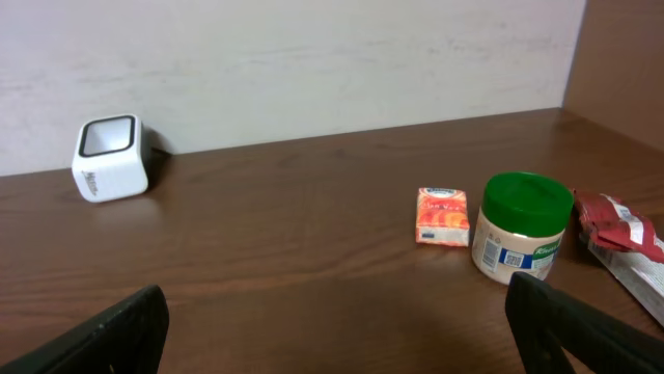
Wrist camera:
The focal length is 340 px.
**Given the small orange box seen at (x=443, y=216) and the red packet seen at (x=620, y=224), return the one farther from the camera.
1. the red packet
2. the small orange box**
2.

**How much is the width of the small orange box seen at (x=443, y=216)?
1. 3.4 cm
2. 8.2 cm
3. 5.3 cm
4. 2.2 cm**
3.

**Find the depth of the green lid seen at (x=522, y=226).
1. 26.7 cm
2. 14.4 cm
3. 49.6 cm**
1.

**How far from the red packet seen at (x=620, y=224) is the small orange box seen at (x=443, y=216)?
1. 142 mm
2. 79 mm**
1.

